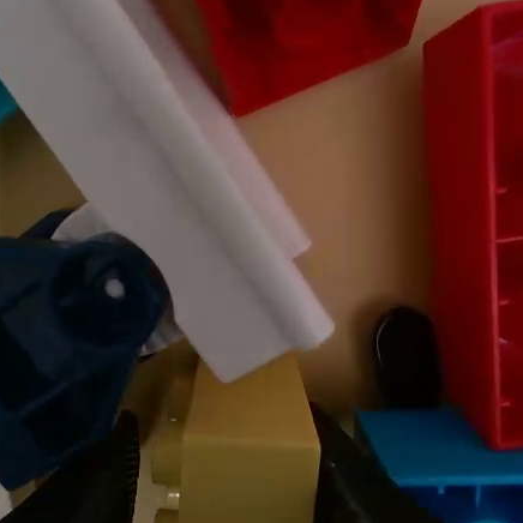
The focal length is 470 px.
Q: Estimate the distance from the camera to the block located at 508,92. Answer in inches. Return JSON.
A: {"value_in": 2.7}
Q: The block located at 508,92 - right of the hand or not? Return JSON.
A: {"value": true}
